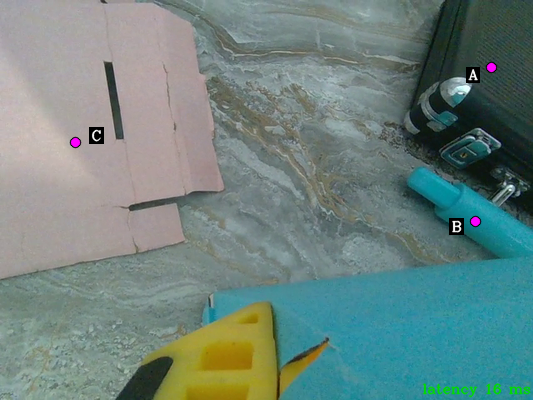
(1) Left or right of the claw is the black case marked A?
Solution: It's right for the black case marked A.
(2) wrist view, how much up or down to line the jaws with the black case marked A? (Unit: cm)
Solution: Offset is 5.7 centimeters up.
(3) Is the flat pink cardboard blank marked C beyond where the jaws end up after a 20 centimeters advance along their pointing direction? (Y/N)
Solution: N
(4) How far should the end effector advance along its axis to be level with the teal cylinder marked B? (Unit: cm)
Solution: Estimated 15.5 centimeters.
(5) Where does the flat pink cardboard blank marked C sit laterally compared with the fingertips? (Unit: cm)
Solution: 11.4 centimeters left, approximately.
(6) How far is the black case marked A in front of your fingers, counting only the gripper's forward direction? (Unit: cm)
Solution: About 21.3 centimeters.
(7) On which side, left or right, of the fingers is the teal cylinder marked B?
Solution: Right, that's it.
